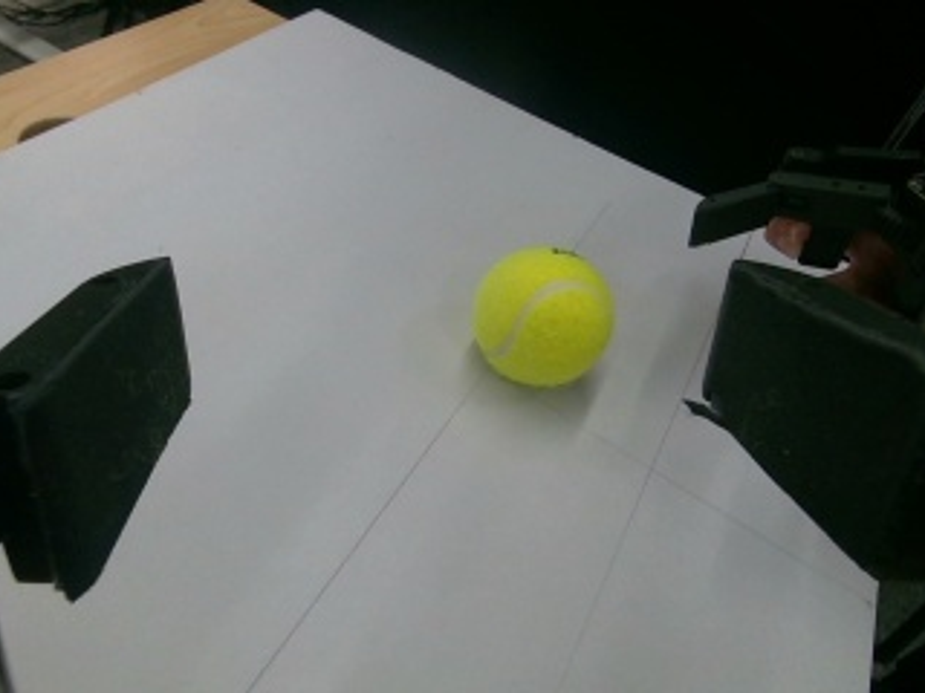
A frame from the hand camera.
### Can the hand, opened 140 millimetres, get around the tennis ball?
Yes

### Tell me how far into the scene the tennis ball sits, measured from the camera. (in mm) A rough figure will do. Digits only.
274

